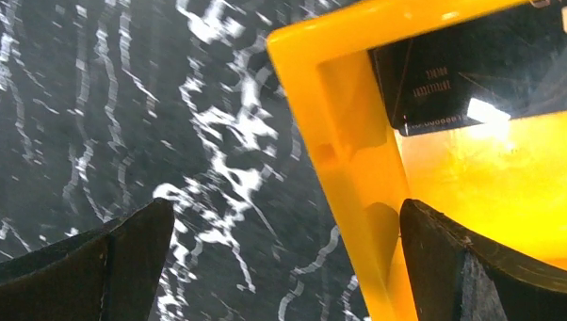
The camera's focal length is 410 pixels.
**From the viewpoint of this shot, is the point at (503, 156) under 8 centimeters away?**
no

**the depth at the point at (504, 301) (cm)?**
Approximately 7.1 centimeters.

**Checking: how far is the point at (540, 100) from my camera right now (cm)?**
13.9 centimeters.

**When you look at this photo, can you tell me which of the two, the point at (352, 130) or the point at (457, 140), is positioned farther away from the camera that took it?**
The point at (457, 140), by depth.

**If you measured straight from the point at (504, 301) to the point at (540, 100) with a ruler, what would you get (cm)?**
Estimated: 9.7 centimeters.

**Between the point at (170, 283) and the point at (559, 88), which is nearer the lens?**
The point at (559, 88) is closer.

